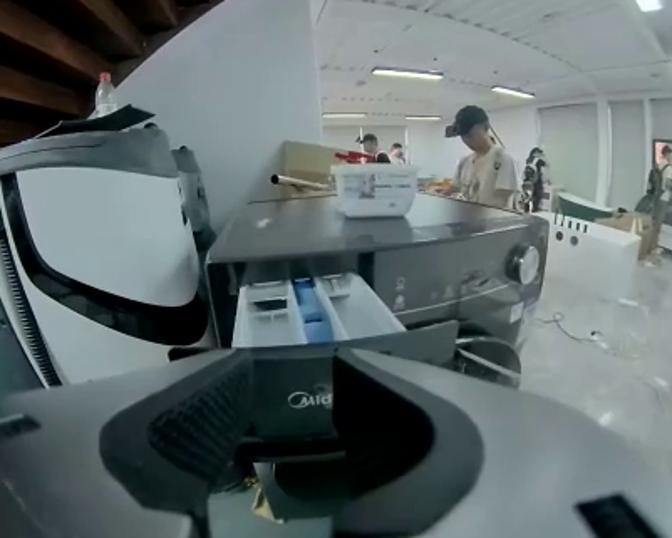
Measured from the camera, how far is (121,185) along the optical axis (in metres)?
0.330

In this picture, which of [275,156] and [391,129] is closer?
[275,156]

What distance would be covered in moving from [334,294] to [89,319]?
445 mm

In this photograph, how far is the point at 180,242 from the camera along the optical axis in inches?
19.77

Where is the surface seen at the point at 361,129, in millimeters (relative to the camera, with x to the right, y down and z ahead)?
(612, -2927, 4897)

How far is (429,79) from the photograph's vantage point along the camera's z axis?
11.894 ft

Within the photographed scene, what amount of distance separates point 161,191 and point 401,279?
481 mm

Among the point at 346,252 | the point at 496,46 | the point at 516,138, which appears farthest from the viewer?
the point at 516,138

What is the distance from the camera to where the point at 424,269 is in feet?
1.104

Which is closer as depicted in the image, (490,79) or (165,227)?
(165,227)

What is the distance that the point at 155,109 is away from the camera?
112.4 cm

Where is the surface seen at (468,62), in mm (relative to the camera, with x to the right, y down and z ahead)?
(2302, -3188, 3132)

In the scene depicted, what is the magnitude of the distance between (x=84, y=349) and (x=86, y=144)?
388 mm

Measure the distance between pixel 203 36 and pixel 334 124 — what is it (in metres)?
4.039

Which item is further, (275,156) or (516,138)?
(516,138)

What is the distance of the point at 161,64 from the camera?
1.013 m

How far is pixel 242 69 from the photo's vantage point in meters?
1.227

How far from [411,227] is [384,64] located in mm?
4229

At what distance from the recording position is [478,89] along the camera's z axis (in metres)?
4.146

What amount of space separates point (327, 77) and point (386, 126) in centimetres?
198.9

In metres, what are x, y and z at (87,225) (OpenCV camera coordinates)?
(-0.421, -0.061, 0.303)

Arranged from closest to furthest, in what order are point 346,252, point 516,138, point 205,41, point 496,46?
point 346,252 < point 205,41 < point 496,46 < point 516,138

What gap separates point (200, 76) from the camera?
114.5cm
